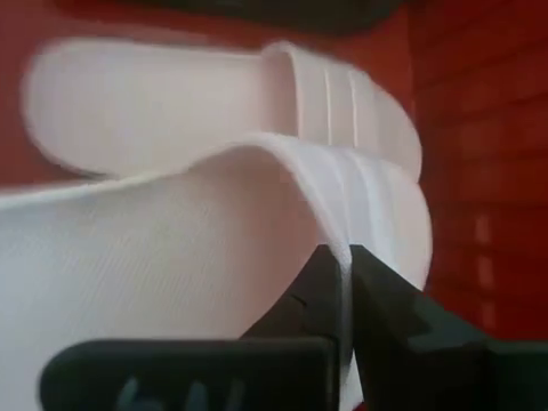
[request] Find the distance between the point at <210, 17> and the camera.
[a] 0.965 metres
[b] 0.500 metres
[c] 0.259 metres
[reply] [c] 0.259 metres
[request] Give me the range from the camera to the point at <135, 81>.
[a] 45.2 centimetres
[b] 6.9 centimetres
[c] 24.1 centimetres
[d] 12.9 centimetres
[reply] [c] 24.1 centimetres
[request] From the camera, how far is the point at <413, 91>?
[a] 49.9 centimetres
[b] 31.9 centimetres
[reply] [b] 31.9 centimetres
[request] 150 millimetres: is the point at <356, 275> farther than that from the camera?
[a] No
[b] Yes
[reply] [a] No
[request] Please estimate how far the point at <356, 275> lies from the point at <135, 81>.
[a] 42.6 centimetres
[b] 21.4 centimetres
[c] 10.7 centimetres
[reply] [b] 21.4 centimetres
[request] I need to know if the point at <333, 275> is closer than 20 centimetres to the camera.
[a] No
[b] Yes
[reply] [b] Yes
